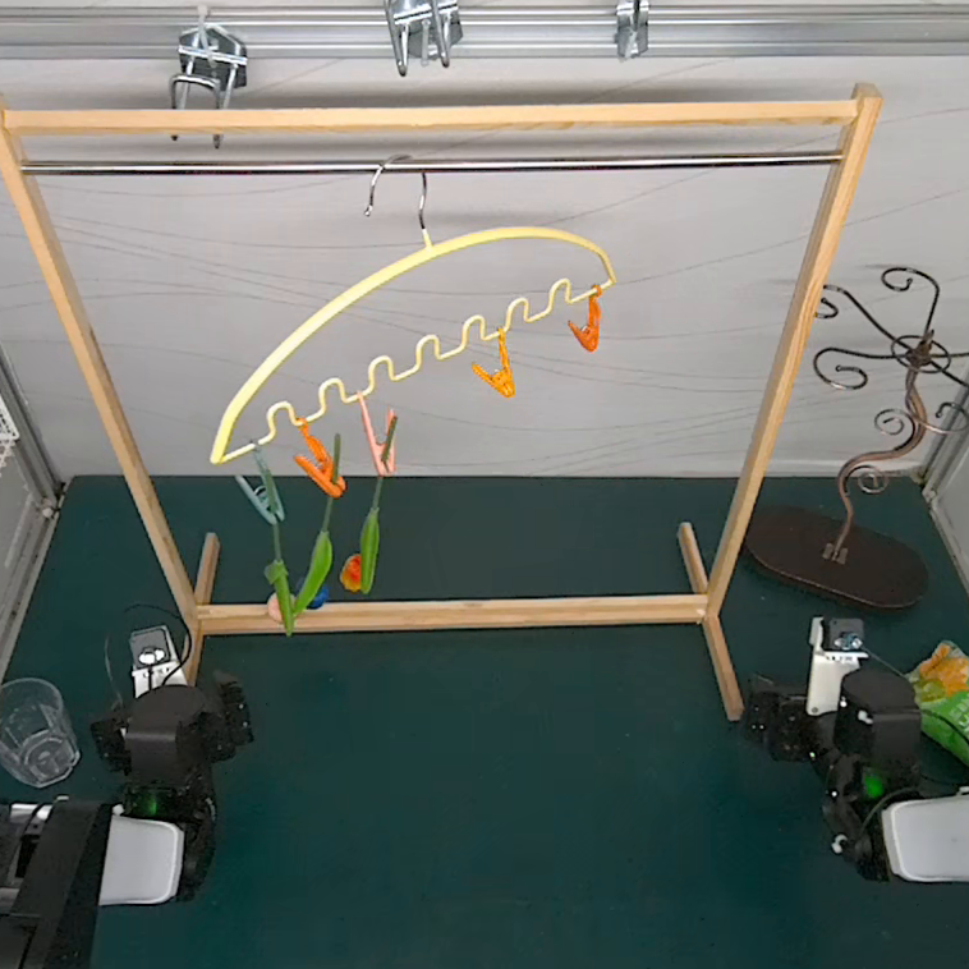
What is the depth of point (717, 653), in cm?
104.8
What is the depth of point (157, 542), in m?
0.95
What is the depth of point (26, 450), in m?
1.20
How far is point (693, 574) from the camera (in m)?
1.13
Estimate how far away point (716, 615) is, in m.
1.08
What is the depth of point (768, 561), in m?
1.14
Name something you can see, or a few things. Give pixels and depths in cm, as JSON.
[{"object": "clear drinking glass", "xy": [31, 734], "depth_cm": 97.1}]
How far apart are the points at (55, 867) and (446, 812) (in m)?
0.49
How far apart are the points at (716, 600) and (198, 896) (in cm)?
63.0
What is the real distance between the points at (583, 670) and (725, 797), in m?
0.21
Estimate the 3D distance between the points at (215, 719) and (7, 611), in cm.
46.6
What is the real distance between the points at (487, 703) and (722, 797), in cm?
27.9
